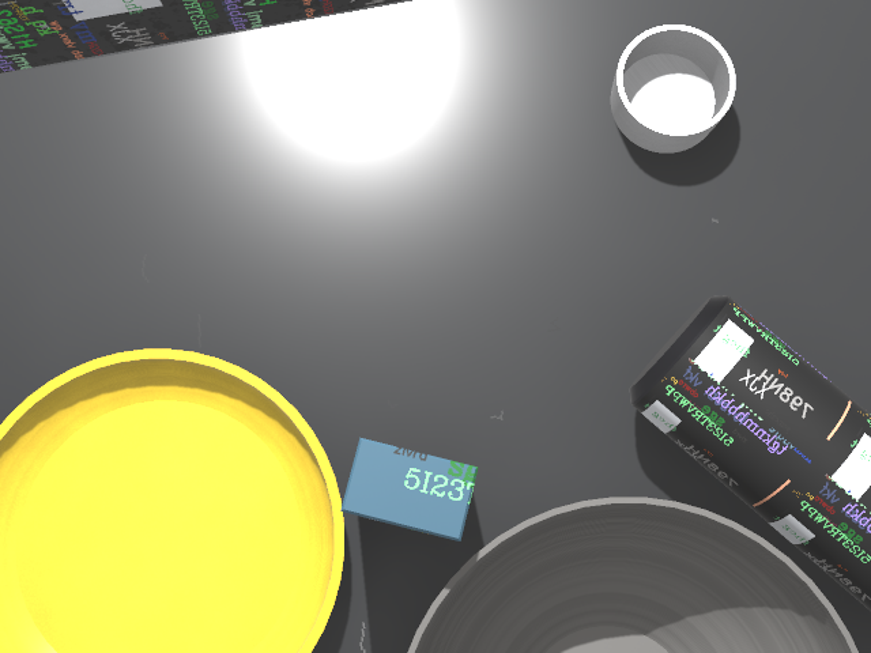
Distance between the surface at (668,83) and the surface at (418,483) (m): 0.208
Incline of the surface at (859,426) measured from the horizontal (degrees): 34
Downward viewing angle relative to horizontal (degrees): 79
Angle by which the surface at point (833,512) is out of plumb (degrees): 57
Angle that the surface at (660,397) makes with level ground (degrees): 56
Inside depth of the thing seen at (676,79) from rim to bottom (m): 0.019
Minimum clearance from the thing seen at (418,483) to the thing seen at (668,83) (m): 0.151
